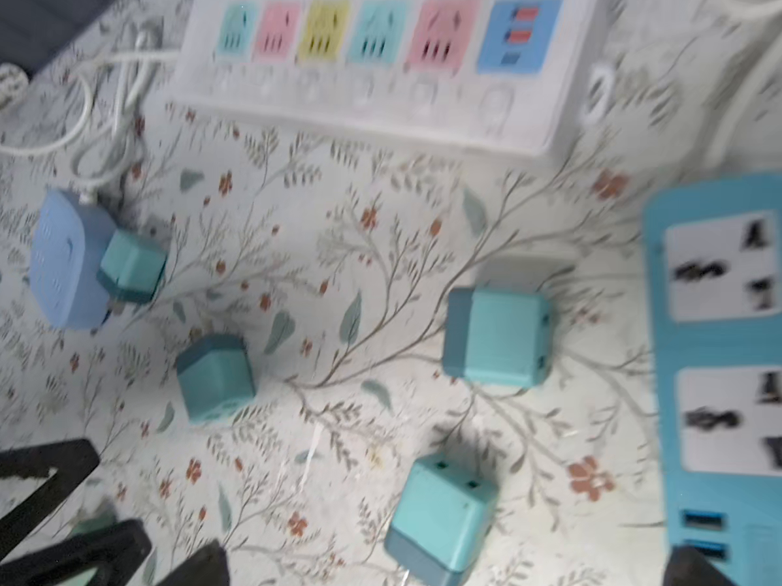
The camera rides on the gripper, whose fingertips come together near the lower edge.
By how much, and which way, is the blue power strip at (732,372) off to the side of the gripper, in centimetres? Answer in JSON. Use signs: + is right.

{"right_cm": 10.1}

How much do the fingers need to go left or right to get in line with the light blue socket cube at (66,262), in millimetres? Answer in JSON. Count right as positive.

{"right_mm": -307}

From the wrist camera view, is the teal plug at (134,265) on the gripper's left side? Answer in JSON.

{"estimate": true}

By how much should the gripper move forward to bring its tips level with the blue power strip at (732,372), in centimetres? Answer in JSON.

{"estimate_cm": 6.5}

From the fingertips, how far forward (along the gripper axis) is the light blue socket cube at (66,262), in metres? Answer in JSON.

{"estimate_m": 0.284}

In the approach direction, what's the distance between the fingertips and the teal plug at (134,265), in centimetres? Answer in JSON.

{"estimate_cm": 26.2}

